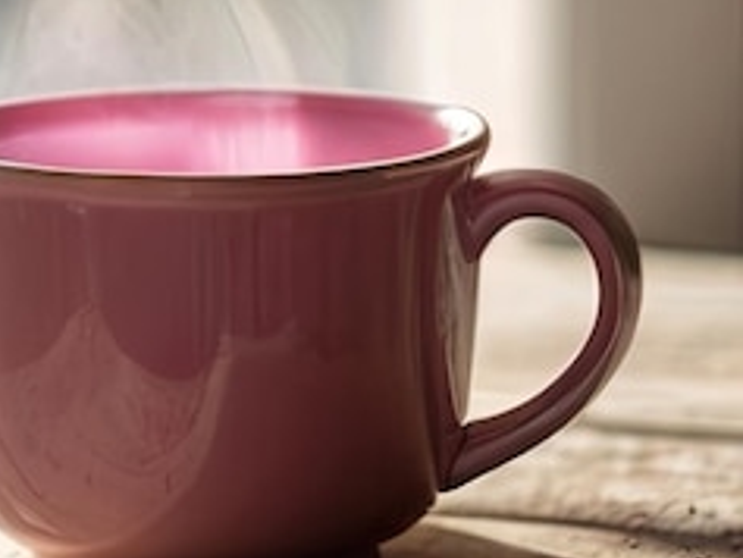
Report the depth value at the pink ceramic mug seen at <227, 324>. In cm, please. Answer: About 59.3 cm
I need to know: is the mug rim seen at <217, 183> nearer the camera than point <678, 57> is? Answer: Yes
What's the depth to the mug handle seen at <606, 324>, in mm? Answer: About 623 mm
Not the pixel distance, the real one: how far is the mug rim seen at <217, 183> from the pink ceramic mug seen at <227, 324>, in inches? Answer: About 0.9 in
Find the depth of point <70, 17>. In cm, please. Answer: About 74.3 cm
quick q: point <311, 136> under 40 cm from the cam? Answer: No
